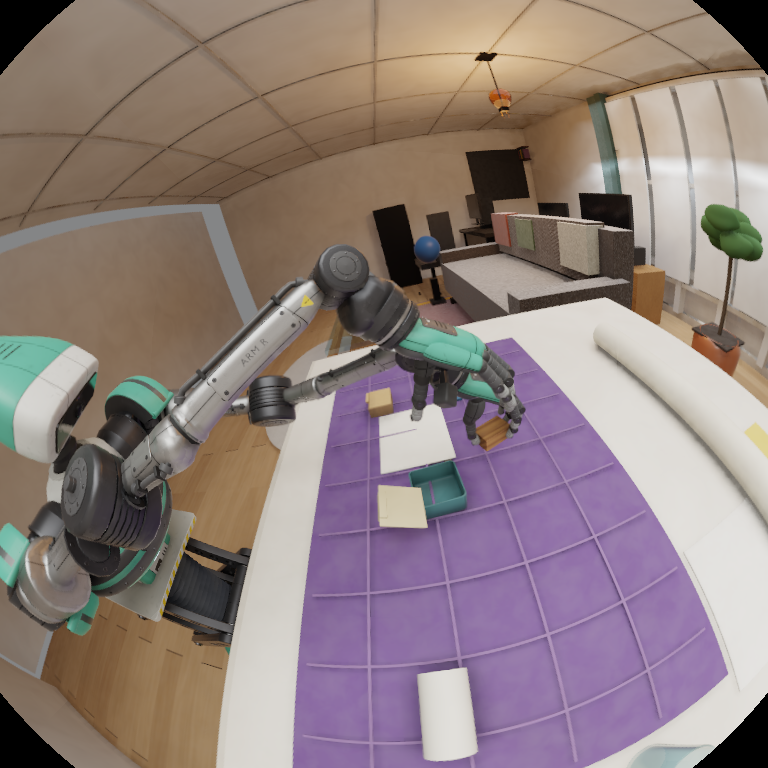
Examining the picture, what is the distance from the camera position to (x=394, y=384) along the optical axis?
100.1 cm

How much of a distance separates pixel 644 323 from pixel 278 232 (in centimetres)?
547.2

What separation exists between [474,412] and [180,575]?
736mm

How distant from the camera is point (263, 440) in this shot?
222.1 centimetres

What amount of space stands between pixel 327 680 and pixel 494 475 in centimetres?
51.6

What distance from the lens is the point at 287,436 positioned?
920mm

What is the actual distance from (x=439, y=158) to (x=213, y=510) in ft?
19.004

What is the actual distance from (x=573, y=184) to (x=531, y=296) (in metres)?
3.681

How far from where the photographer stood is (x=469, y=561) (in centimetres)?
44.6

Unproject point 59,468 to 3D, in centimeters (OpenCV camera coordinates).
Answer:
(-50.4, 13.1, 24.6)

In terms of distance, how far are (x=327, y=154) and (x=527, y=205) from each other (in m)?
3.759

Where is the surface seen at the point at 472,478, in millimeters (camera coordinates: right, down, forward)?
(191, 204, 601)

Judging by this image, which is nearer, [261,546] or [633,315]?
[261,546]

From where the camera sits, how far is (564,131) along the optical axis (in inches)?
106.12

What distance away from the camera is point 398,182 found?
4.339m

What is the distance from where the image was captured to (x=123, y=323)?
8.455 feet

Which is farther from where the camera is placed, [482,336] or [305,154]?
[305,154]

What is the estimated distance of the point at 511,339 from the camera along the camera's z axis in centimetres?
106.1

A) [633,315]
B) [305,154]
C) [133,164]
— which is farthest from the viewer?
[305,154]

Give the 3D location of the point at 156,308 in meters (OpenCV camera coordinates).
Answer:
(-3.175, -1.054, 3.203)

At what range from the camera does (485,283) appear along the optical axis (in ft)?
7.781

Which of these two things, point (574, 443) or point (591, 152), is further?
point (591, 152)

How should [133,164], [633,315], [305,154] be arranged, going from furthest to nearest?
[305,154] > [133,164] > [633,315]
